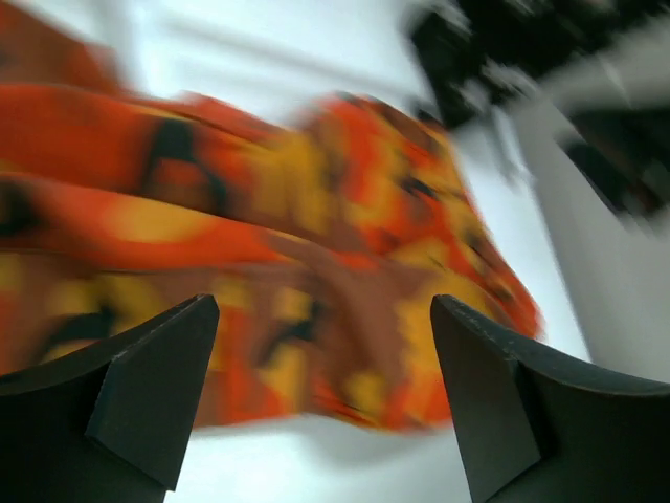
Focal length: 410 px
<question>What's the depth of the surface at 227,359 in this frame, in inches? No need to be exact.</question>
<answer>10 in</answer>
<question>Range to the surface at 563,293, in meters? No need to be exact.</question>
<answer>0.61 m</answer>
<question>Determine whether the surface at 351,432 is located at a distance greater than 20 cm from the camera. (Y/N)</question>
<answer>Y</answer>
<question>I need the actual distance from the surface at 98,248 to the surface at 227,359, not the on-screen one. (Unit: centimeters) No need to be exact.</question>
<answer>10 cm</answer>
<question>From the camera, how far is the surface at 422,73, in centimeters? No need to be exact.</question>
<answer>57 cm</answer>
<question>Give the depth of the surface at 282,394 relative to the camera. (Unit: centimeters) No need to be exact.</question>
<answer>27 cm</answer>
